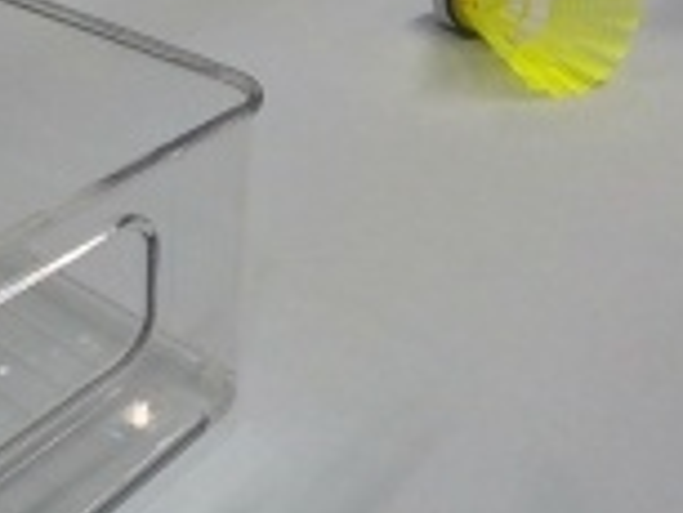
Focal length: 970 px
The camera is separated from pixel (680,2) by 46.9 cm.
The z-distance from the camera to the shuttlecock at (546,6) is 39.0 cm.
Looking at pixel (453,46) and pixel (462,296), what sits nearer the lens is pixel (462,296).
